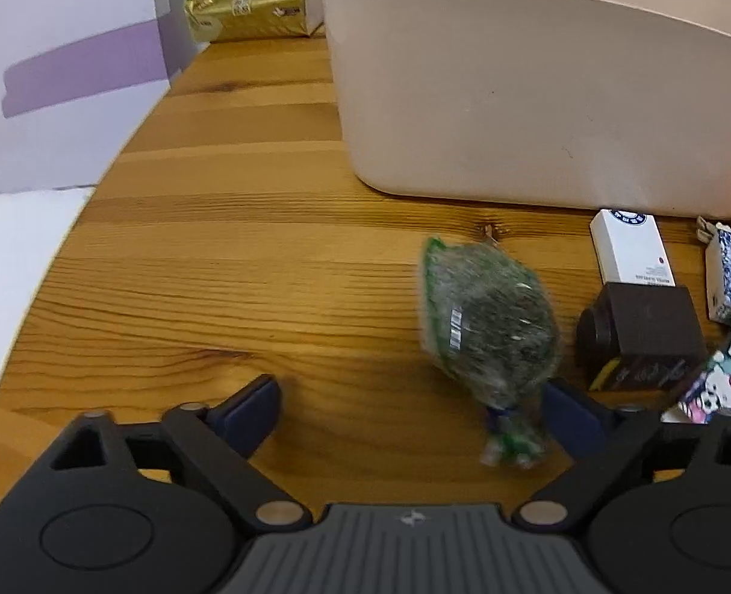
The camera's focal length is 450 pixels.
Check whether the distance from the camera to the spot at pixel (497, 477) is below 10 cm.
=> no
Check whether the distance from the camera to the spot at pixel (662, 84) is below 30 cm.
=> yes
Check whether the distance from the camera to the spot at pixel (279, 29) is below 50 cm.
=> yes
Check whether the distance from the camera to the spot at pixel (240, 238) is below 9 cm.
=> no
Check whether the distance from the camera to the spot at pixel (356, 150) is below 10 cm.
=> no
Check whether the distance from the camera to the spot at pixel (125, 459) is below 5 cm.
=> no
